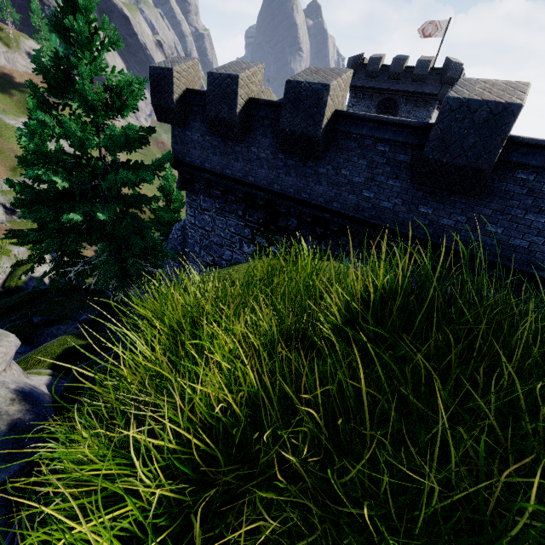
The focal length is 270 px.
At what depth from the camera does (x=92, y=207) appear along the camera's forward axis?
946 centimetres

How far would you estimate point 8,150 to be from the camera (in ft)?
127

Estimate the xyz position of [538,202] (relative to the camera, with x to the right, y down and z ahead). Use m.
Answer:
(5.64, -1.49, 5.77)

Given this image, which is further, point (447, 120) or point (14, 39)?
point (14, 39)

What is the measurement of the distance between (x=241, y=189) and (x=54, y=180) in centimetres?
583

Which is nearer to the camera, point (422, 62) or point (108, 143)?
point (108, 143)

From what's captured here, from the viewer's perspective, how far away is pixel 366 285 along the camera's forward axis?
227cm

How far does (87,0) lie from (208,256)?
918 centimetres

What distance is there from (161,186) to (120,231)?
624 inches

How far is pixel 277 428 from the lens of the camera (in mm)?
1482

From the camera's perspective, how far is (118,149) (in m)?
9.33

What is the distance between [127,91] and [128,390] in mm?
10181

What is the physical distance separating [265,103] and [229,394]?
9.15 meters

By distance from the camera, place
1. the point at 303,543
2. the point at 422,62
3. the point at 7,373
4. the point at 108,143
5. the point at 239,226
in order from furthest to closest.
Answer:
the point at 422,62
the point at 239,226
the point at 108,143
the point at 7,373
the point at 303,543

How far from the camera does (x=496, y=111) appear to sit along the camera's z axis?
529 centimetres

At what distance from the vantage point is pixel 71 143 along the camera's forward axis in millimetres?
8602

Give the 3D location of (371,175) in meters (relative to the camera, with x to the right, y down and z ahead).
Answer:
(2.71, -2.64, 7.44)

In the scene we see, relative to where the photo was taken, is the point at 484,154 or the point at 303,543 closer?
the point at 303,543

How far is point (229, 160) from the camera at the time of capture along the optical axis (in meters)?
9.98

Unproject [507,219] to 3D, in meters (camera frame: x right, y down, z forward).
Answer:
(5.30, -1.20, 6.16)

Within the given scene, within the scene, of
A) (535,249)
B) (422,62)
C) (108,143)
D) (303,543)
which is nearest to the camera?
(303,543)

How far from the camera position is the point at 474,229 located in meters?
6.56

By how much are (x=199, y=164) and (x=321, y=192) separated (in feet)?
17.5
